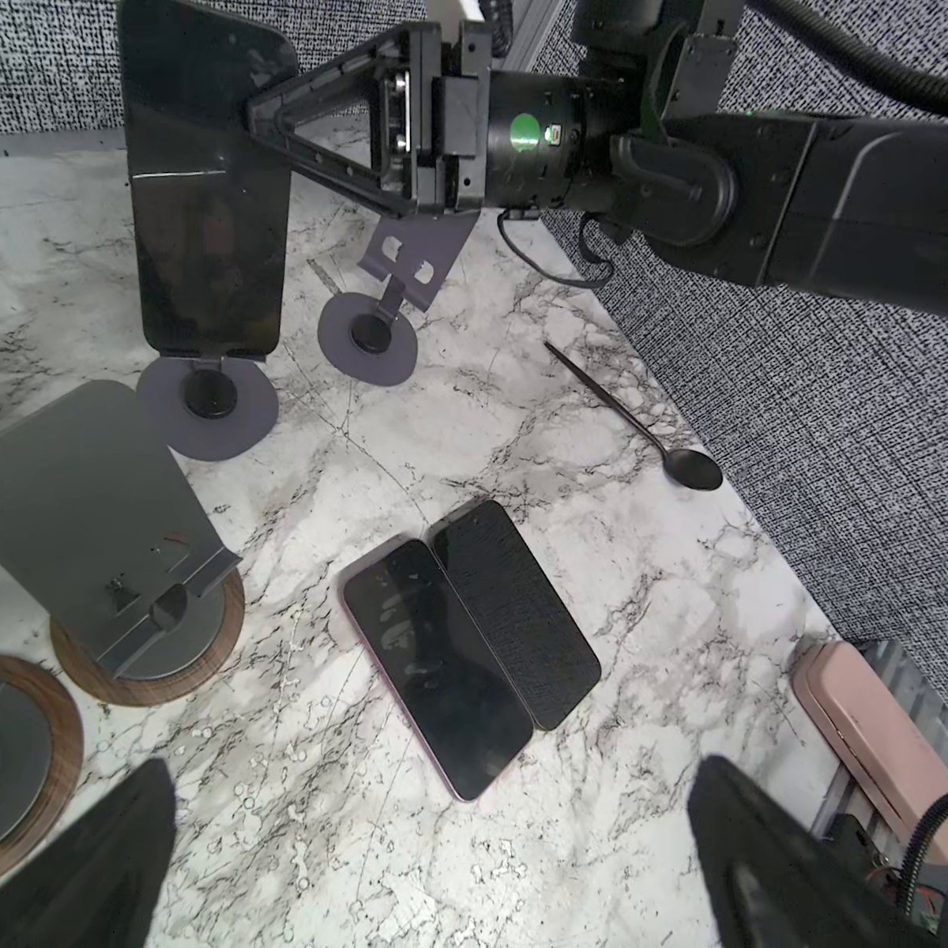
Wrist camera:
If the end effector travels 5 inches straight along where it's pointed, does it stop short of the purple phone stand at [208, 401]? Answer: yes
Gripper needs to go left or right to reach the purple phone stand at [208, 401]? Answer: Easy: left.
